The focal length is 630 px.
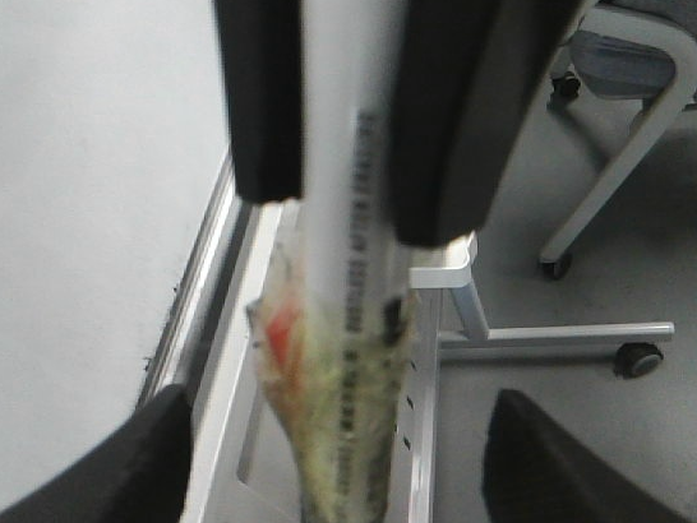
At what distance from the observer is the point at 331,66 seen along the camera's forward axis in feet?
0.22

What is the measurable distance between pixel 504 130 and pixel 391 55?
0.057ft

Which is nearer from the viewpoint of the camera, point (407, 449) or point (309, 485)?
point (309, 485)

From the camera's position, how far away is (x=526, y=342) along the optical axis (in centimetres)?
109.9

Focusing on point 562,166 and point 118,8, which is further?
point 562,166

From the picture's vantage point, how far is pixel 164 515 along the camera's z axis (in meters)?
0.10

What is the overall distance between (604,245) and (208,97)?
111.9 cm

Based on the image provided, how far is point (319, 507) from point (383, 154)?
0.06m

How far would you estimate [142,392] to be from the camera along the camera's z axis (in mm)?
234

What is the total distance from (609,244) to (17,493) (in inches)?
48.84

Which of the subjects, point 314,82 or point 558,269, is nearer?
point 314,82

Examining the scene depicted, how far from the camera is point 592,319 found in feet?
3.85

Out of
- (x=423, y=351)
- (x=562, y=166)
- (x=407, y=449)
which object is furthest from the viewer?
(x=562, y=166)

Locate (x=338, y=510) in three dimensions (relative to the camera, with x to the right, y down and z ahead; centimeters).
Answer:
(-0.2, 3.9, 10.0)

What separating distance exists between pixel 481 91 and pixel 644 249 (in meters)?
1.29

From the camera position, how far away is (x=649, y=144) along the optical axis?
911 millimetres

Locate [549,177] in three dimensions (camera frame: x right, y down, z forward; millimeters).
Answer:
(443, -184, 1395)

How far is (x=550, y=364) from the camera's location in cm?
114.5

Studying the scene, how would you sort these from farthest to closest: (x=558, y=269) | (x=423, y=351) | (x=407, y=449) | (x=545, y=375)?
1. (x=558, y=269)
2. (x=545, y=375)
3. (x=423, y=351)
4. (x=407, y=449)

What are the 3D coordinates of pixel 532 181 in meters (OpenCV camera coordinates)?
(0.409, -0.177, 1.404)

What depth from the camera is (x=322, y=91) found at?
6.8 cm

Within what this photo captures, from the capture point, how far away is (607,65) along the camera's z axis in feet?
2.65

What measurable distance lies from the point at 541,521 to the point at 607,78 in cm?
84.8
